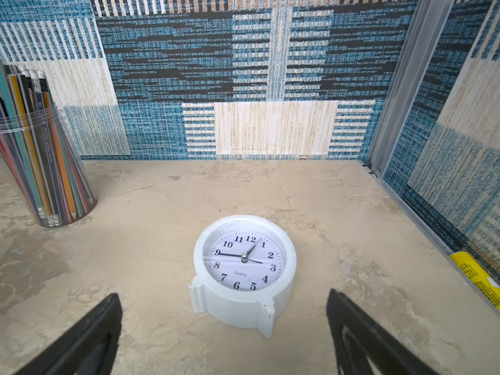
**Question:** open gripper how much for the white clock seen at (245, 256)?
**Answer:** Looks like 9.9 cm.

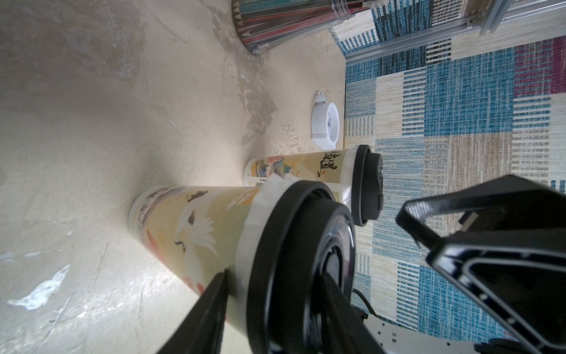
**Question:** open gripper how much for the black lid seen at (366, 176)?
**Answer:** Looks like 3.2 cm.

